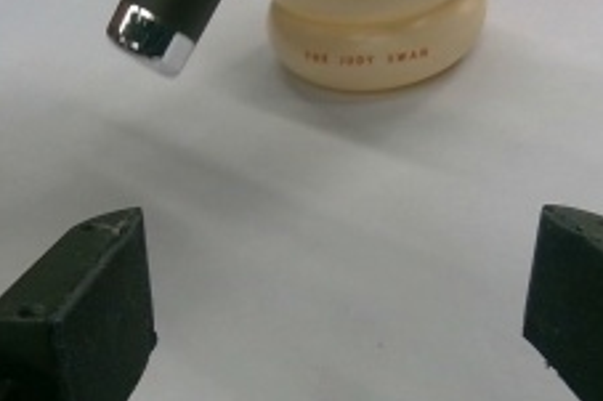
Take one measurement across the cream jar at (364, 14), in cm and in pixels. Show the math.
Real span ~ 9.6 cm
Edges: (269, 14), (484, 14)
Span in the image = 484 - 269 = 215 px
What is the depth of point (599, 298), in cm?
8.7
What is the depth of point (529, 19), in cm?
28.6
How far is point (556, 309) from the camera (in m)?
0.098
